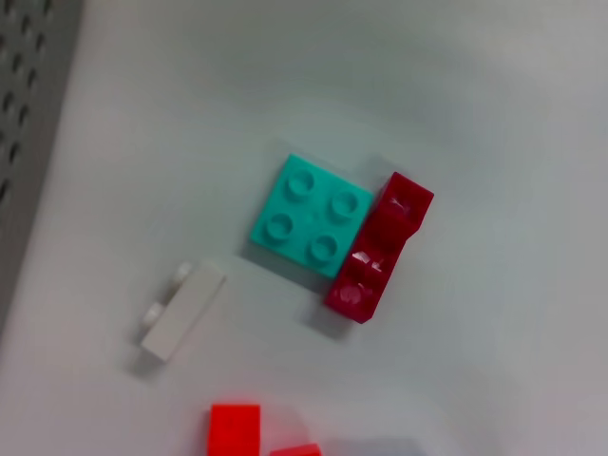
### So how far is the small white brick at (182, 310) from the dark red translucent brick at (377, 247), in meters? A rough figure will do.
About 0.07 meters, straight-line.

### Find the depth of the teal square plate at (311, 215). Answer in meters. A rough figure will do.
Maybe 0.19 meters.

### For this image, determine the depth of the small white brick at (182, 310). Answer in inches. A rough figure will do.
7 inches or so.

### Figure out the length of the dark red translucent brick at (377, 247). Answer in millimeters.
It's 50 millimeters long.

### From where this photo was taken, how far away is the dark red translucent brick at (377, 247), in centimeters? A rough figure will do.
Looks like 19 centimeters.

